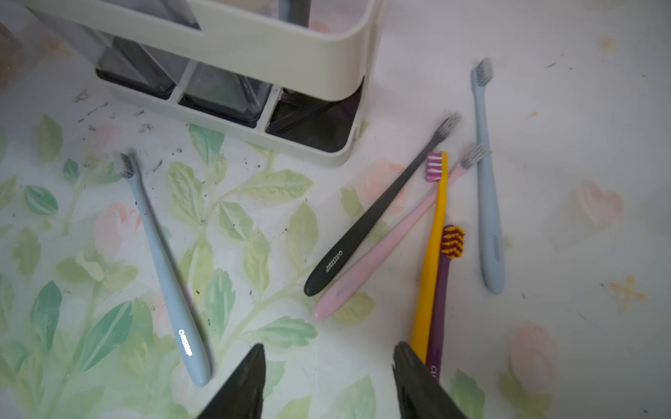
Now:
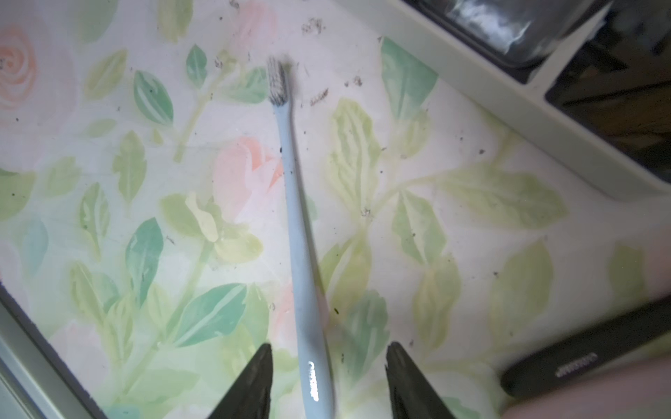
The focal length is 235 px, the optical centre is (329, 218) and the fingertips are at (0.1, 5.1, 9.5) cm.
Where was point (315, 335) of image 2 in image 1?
[184, 313]
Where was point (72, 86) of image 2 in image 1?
out of view
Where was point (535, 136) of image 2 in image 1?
[279, 150]
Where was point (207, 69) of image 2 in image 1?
[79, 171]
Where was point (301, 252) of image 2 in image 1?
[162, 262]
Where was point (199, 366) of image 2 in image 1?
[104, 378]
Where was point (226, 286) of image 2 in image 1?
[116, 307]
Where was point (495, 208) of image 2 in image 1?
[274, 193]
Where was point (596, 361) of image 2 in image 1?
[343, 254]
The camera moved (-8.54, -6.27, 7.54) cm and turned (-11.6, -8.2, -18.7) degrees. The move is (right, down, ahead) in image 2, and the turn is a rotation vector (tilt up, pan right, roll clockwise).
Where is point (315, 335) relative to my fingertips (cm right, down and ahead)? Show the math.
In image 1: (184, 313)
Lens distortion: small
Without the rotation = (184, 313) rotated by (11.6, 8.2, 18.7) degrees = (218, 217)
Disparity in y = 217 - 335 = -118 px
Pixels from centre = 217 - 218 = -1 px
Depth = (focal length × move down - pixels from centre × move ahead) / disparity = (235 × (-6.27) - (-1) × 7.54) / (-118) = (-1473.45 - (-7.54)) / (-118) = -1465.91 / (-118) = 12.4 cm
Right of the camera ≈ -0.7 cm
Down from the camera ≈ 5.8 cm
Offset = (right, down, depth) - fingertips = (-0.7, 5.8, 12.4) - (0.1, 5.1, 9.5) = (-0.8, 0.7, 2.9) cm
Would closing now pinch that exact spot? no
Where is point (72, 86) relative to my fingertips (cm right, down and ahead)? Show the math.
In image 1: out of view, so can't triangulate
Depth by eye ≈ 14.6 cm
Right of the camera ≈ -15.9 cm
Down from the camera ≈ -7.7 cm
Offset = (right, down, depth) - fingertips = (-15.9, -7.7, 14.6) - (0.1, 5.1, 9.5) = (-16.0, -12.8, 5.1) cm
Would closing now pinch that exact spot? no
